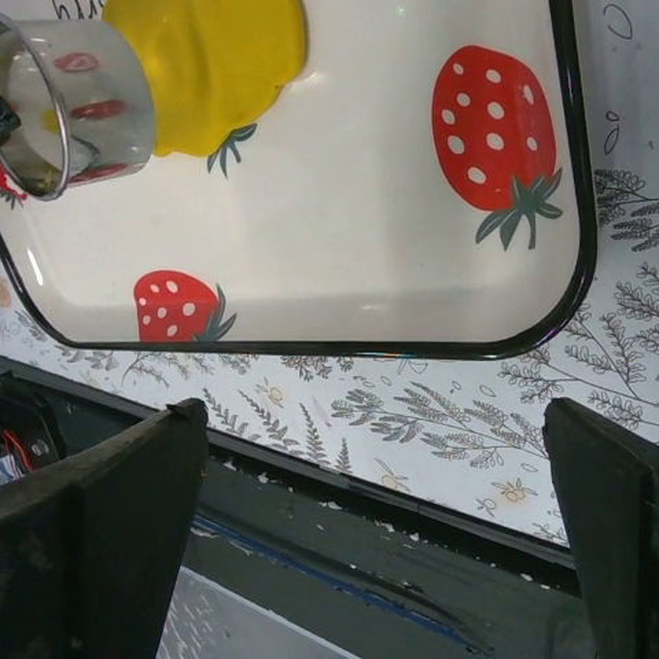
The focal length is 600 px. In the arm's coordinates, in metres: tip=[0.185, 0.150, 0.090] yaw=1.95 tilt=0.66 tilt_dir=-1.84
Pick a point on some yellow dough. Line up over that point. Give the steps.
Yellow dough: pixel (217, 47)
Spot straight below the gripper: (502, 291)
Gap right in the image ≈ -0.121 m
Gap up in the image ≈ 0.077 m
Image right, in the arm's axes = (cos(yaw), sin(yaw)) = (cos(1.95), sin(1.95)) = (-0.370, 0.929)
Image up, in the arm's axes = (-sin(yaw), cos(yaw)) = (-0.929, -0.370)
Move = gap right × image right + gap up × image up = -0.121 × (-0.370, 0.929) + 0.077 × (-0.929, -0.370) = (-0.027, -0.141) m
Goal = tip + move = (0.185, 0.150) + (-0.027, -0.141) = (0.158, 0.009) m
Distance to move = √((-0.027)² + (-0.141)²) = 0.144 m
Lined up already (within 0.02 m)? 0.144 ≥ 0.02, so no
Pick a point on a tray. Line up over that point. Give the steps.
Tray: pixel (342, 239)
Spot straight below the gripper: (502, 291)
Gap right in the image ≈ -0.069 m
Gap up in the image ≈ 0.007 m
Image right, in the arm's axes = (cos(yaw), sin(yaw)) = (cos(1.95), sin(1.95)) = (-0.370, 0.929)
Image up, in the arm's axes = (-sin(yaw), cos(yaw)) = (-0.929, -0.370)
Move = gap right × image right + gap up × image up = -0.069 × (-0.370, 0.929) + 0.007 × (-0.929, -0.370) = (0.019, -0.067) m
Goal = tip + move = (0.185, 0.150) + (0.019, -0.067) = (0.204, 0.083) m
Distance to move = √(0.019² + (-0.067)²) = 0.070 m
Lined up already (within 0.02 m)? 0.070 ≥ 0.02, so no
